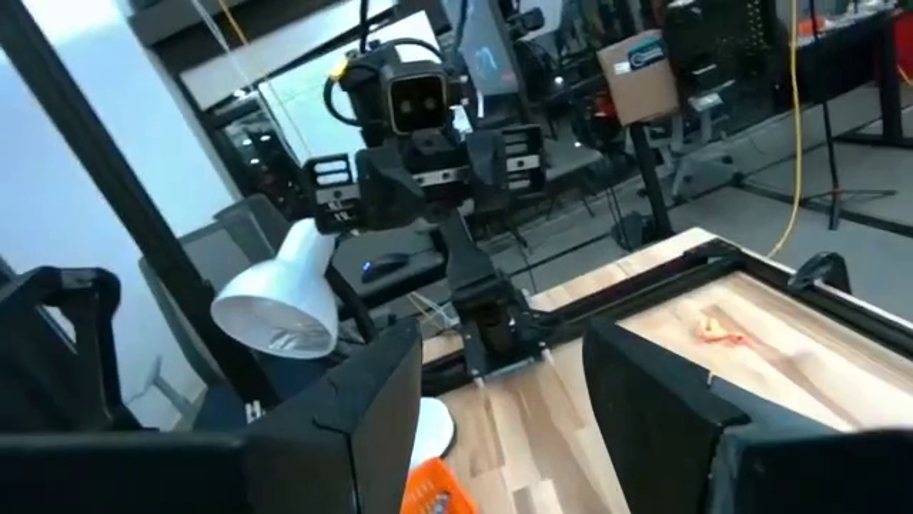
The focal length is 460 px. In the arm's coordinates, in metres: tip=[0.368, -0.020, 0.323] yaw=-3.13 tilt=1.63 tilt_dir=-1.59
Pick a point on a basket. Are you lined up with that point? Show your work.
Basket: pixel (435, 491)
Spot straight below the gripper: below the image
Gap right in the image ~ -0.165 m
Gap up in the image ~ 0.293 m
Image right, in the arm's axes = (cos(yaw), sin(yaw)) = (cos(-3.13), sin(-3.13)) = (-1.000, -0.012)
Image up, in the arm's axes = (-sin(yaw), cos(yaw)) = (0.012, -1.000)
Move = gap right * image right + gap up * image up = -0.165 * (-1.000, -0.012) + 0.293 * (0.012, -1.000) = (0.169, -0.291) m
New position = tip + move = (0.368, -0.020) + (0.169, -0.291) = (0.537, -0.311) m
Length of the move = sqrt(0.169**2 + (-0.291)**2) = 0.337 m
Lined up (within 0.02 m)? 0.337 >= 0.02, so no
